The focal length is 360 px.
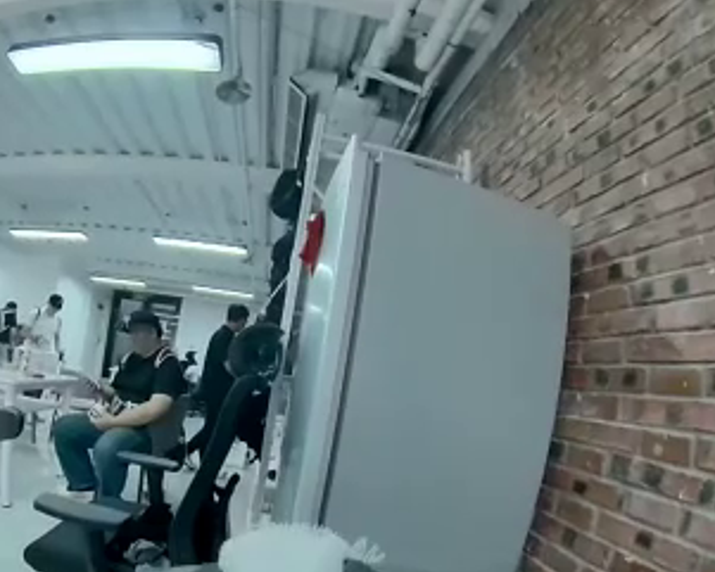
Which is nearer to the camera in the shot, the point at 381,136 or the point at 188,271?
the point at 381,136

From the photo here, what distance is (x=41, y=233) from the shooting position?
350.8cm

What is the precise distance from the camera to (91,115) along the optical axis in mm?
2415

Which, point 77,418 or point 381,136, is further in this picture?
point 381,136

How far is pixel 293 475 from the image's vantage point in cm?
61.8

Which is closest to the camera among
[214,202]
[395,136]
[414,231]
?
[414,231]

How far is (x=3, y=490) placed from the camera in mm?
1139

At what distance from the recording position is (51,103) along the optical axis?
7.193ft

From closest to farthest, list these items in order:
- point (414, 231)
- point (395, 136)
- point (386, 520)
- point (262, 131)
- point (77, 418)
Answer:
point (386, 520) < point (414, 231) < point (77, 418) < point (395, 136) < point (262, 131)

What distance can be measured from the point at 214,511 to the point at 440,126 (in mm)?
2076

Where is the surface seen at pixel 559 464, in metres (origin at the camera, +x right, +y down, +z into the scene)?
(0.484, 0.375, 0.728)

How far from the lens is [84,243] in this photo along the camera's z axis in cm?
385.5

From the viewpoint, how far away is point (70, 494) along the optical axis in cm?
155.3

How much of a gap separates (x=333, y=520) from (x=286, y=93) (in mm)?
2541

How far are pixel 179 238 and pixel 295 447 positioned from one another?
3.876m

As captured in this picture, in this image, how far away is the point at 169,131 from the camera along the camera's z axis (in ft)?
8.925

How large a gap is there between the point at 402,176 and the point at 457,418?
0.482 m

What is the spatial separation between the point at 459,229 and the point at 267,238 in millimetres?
3938

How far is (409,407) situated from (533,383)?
288mm

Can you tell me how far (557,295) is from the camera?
78.5 cm

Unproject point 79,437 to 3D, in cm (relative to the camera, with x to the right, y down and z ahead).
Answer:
(-156.7, 78.3, 151.1)

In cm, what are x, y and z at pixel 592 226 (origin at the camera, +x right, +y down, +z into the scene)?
(56.9, -16.7, 85.5)

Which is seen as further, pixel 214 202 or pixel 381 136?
pixel 214 202
